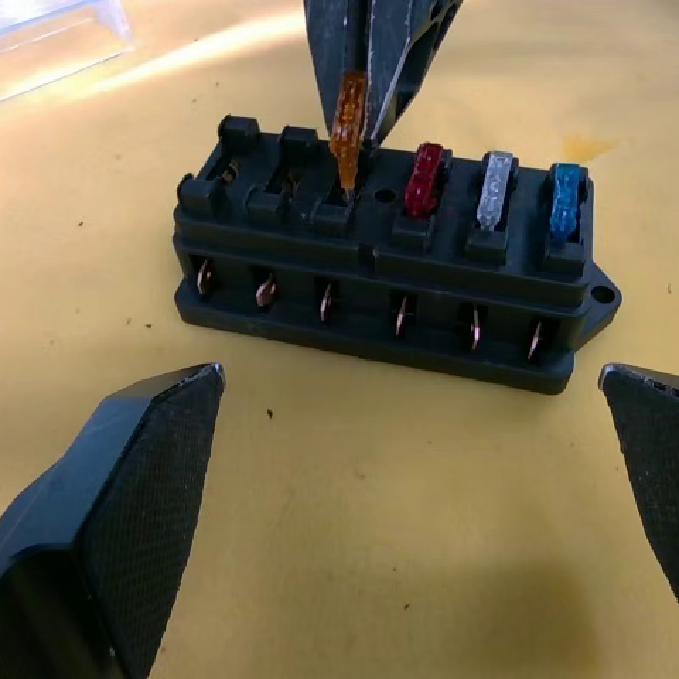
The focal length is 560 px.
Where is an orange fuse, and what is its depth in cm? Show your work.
Pixel: (347, 128)
Endpoints: (340, 181), (354, 71)
Span in the image = sqrt((354 - 340)**2 + (181 - 71)**2) = 111 px
Real span ~ 2.2 cm
Distance from the camera = focal length * real span / span in the image = 560 * 2.2 / 111 = 11.1 cm
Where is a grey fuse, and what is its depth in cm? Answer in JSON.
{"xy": [495, 191], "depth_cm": 11.7}
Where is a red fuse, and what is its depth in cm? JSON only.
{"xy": [427, 176], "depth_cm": 11.9}
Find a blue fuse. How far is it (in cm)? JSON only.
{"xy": [566, 198], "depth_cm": 11.4}
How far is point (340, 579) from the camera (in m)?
0.104
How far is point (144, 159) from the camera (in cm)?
18.3
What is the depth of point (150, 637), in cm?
7.2
